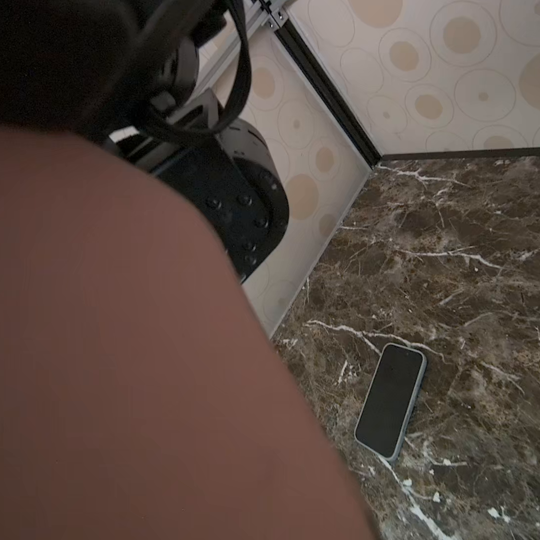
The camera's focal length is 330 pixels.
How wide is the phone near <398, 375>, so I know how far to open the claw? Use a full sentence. To grasp the phone near <398, 375>, the gripper must open about 0.071 metres.
